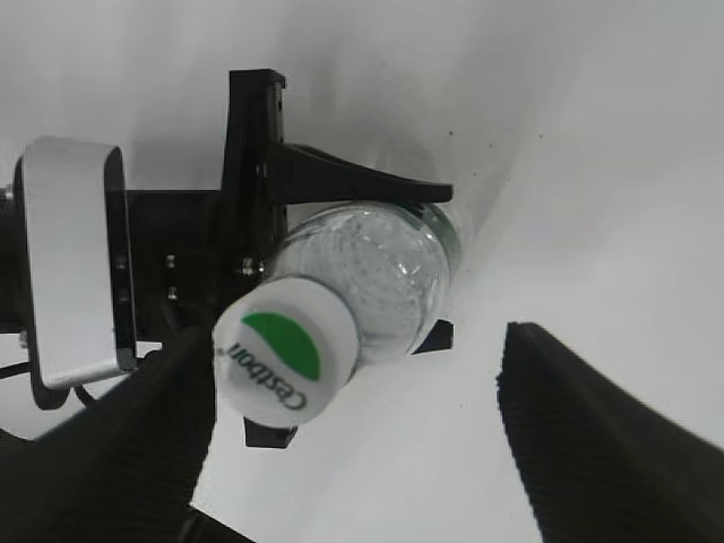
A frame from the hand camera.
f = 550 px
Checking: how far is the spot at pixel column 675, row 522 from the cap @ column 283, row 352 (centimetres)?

7.7 cm.

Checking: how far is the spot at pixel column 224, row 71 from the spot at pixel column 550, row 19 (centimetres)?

16.4 cm.

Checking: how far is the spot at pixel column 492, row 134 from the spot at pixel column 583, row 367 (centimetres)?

18.6 cm.

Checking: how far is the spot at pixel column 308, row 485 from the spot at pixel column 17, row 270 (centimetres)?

19.9 cm.

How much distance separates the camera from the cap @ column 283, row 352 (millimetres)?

117 mm.

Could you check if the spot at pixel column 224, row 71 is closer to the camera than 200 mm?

Nope.

